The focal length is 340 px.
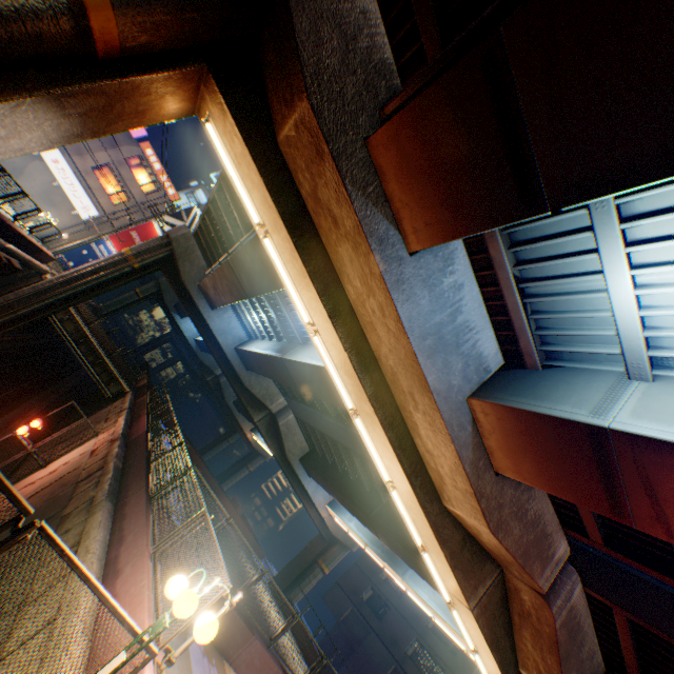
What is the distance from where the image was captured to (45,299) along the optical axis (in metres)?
21.0

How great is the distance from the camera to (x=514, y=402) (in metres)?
6.41

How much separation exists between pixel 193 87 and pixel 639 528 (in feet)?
35.6

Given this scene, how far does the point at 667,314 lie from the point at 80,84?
938 centimetres

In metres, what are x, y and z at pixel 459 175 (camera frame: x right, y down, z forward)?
(1.77, -2.33, 4.86)

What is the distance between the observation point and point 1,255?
1541cm

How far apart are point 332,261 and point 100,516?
326 inches

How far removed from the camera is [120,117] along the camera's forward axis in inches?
239

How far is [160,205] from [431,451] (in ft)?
121

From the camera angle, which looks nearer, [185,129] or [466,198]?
[466,198]

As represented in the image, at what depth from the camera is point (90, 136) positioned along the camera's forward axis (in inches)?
243

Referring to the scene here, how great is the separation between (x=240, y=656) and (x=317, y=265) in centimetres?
1212

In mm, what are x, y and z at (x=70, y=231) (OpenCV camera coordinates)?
(-24409, -9677, 30812)

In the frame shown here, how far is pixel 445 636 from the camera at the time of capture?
105 feet

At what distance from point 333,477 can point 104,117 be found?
2406cm

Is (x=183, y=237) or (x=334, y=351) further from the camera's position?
(x=183, y=237)

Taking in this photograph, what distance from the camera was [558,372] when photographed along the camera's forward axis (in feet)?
21.8

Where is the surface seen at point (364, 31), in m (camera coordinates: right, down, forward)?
(0.48, -5.22, 5.75)

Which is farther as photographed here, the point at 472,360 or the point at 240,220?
the point at 240,220

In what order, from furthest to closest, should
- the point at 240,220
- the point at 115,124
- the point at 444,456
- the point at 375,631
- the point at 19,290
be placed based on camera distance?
1. the point at 375,631
2. the point at 19,290
3. the point at 240,220
4. the point at 444,456
5. the point at 115,124

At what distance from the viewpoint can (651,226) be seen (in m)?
4.76

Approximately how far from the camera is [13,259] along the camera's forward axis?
667 inches

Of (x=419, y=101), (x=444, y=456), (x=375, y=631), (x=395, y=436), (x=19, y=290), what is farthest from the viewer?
(x=375, y=631)
